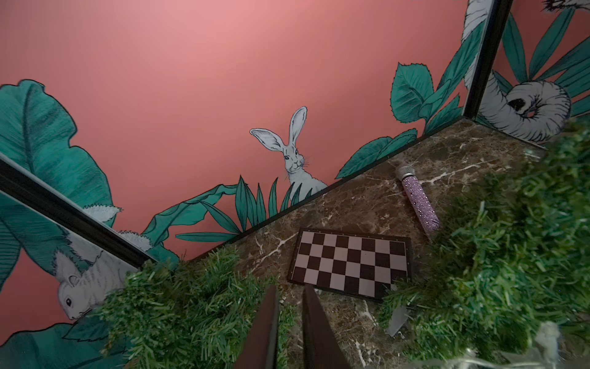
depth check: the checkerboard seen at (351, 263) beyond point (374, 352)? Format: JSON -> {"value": true}
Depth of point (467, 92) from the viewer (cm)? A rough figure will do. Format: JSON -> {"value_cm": 73}
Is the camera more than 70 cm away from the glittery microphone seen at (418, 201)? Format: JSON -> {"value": false}
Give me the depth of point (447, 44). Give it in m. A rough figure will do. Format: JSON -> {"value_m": 0.61}
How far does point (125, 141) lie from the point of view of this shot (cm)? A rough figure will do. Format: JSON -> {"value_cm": 46}
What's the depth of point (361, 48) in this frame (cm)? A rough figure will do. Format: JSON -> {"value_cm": 53}
